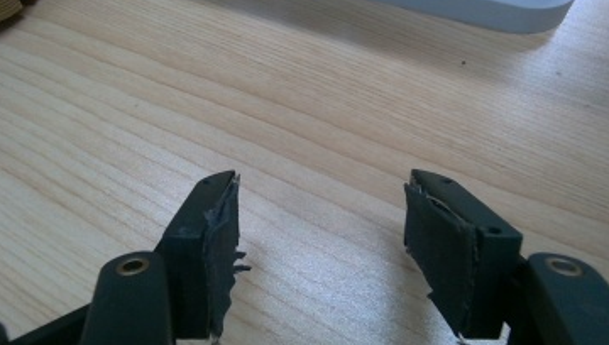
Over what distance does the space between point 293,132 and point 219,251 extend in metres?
0.073

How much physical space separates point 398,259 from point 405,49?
96 millimetres

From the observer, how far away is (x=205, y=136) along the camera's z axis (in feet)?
0.463

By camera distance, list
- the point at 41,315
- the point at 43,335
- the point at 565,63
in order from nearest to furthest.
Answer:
the point at 43,335 < the point at 41,315 < the point at 565,63

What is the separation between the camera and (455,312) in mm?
74

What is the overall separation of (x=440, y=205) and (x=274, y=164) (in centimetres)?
6.7

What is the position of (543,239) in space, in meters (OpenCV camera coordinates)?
(0.073, 0.021, 0.114)

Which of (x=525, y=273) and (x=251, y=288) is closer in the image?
(x=525, y=273)

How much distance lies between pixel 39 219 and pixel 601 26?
0.240 meters

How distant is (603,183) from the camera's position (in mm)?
124

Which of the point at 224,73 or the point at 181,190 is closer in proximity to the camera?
the point at 181,190

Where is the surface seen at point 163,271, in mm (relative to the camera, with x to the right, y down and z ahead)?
(-24, 17, 62)

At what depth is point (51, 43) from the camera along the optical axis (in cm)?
17.6

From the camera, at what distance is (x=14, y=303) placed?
10.8cm

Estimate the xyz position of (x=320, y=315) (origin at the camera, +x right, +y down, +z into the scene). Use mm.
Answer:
(5, 41, 105)

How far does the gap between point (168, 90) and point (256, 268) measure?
89 mm

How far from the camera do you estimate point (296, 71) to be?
0.158 m

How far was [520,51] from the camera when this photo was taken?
0.159 m

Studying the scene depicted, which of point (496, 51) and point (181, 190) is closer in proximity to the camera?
point (181, 190)

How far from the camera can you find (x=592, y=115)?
0.456 feet

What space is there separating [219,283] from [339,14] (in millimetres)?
147

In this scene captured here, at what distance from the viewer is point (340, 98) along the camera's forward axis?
149 millimetres

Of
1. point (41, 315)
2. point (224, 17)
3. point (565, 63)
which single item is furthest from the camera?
point (224, 17)
